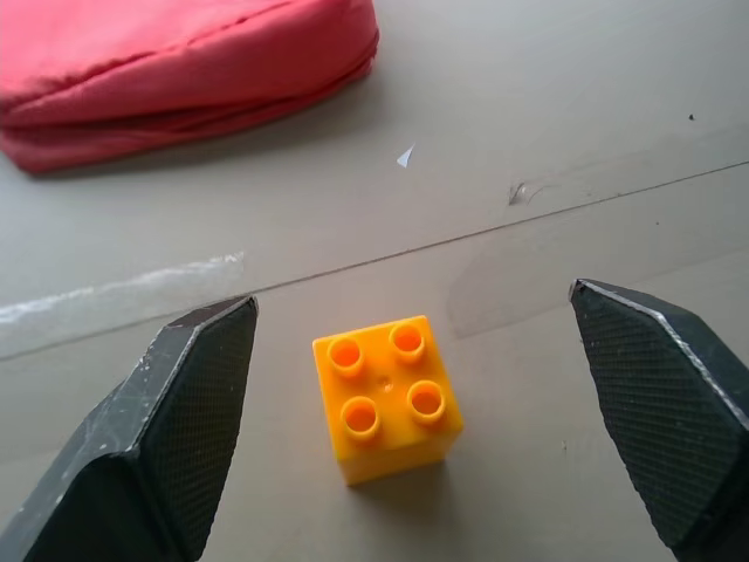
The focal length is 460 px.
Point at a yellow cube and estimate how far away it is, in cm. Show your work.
Pixel: (385, 397)
Opposite edges: (326, 414), (450, 383)
Span in pixels = √((450 - 326)² + (414 - 383)²) = 128 px
Physical span ≈ 3.2 cm
Depth = focal length × physical span / span in pixels = 460 × 3.2 / 128 = 11.5 cm
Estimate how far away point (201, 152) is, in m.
0.218
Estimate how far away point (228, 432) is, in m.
0.081
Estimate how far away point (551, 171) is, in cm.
22.0
